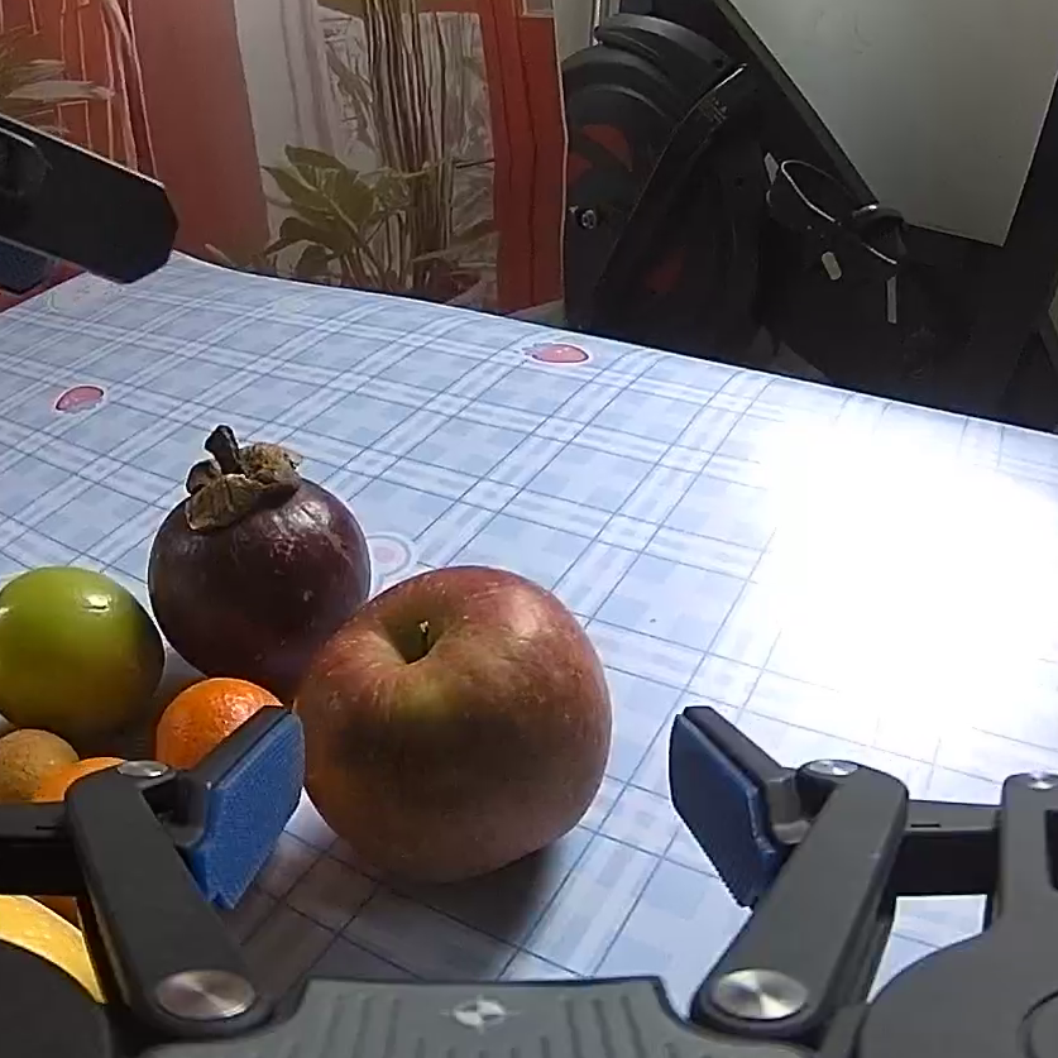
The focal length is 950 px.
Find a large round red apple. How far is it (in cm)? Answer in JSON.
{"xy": [455, 709], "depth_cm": 17.2}
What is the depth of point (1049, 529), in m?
0.283
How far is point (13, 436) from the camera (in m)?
0.399
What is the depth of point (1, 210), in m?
0.126
